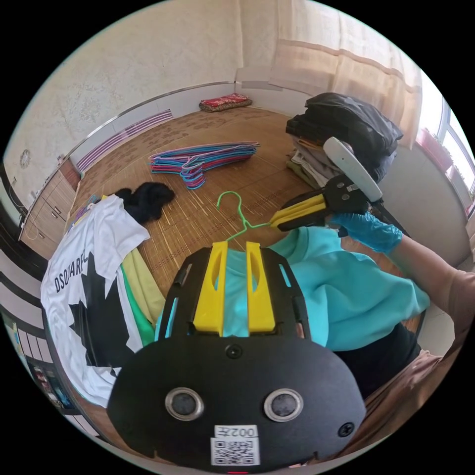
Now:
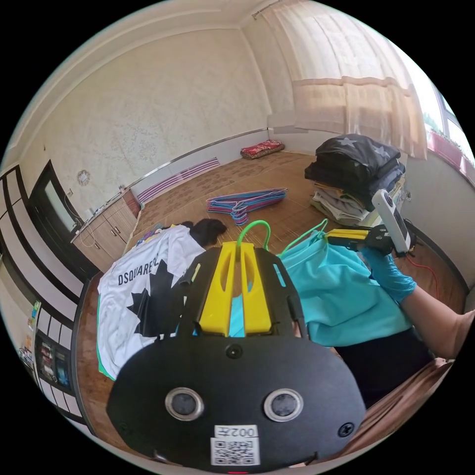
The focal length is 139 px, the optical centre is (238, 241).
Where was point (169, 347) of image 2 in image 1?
on the gripper
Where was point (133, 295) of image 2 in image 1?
[71, 307]
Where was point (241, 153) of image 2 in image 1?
[200, 105]
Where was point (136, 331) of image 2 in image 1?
[87, 361]
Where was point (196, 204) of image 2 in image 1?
[138, 164]
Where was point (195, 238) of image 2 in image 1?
[131, 214]
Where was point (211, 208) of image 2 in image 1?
[155, 167]
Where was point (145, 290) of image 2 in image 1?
[80, 302]
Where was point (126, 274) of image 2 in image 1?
[61, 275]
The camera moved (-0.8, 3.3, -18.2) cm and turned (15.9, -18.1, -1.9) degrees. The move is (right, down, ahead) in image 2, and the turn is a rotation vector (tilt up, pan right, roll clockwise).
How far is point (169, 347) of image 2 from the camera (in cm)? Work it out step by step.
Same point in image 1: it moves with the camera, so can't triangulate
Estimated depth ≈ 4.5 cm
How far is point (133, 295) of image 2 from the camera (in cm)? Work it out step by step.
Same point in image 1: (71, 307)
Lens distortion: too large to triangulate
Estimated depth ≈ 47.7 cm
